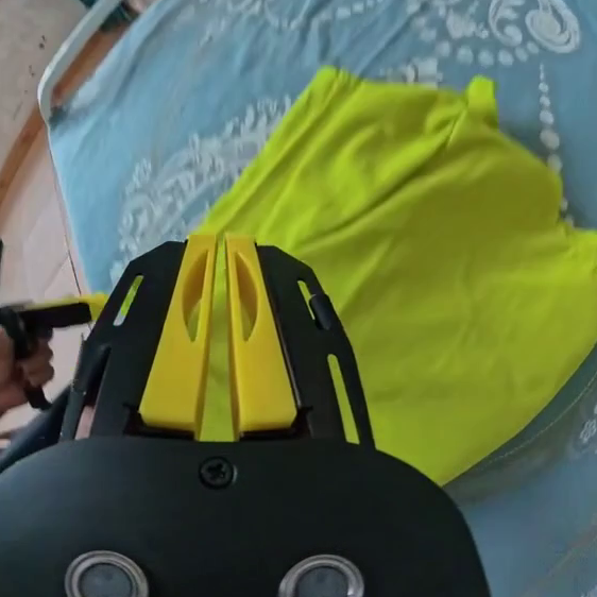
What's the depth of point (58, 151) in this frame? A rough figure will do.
About 47 cm.
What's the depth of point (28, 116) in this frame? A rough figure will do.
About 168 cm.
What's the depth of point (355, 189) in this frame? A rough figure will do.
About 22 cm.
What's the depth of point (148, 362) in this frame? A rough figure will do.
About 7 cm.
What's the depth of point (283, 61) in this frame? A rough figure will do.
About 30 cm.
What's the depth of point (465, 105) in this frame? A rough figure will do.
About 19 cm.
